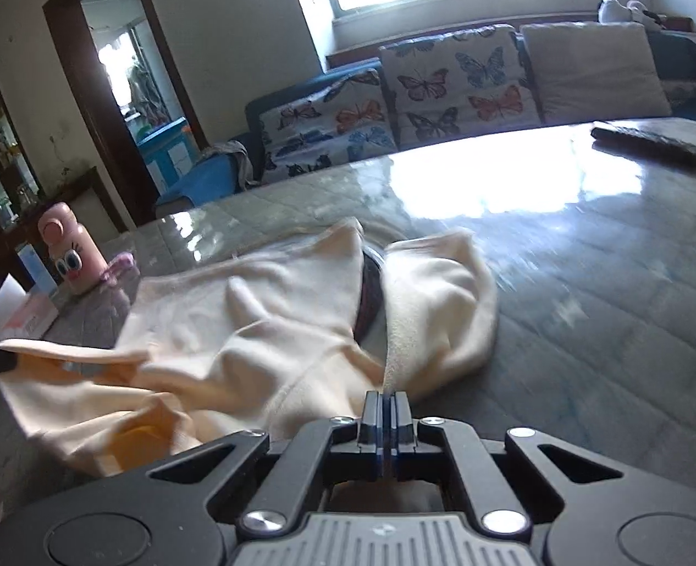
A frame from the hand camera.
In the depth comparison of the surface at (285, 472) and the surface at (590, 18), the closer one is the surface at (285, 472).
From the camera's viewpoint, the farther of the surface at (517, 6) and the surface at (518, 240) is the surface at (517, 6).
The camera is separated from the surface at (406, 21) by 7 feet.
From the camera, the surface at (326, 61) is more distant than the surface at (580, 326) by 6 feet.
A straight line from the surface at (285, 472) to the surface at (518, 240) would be 1 foot long.
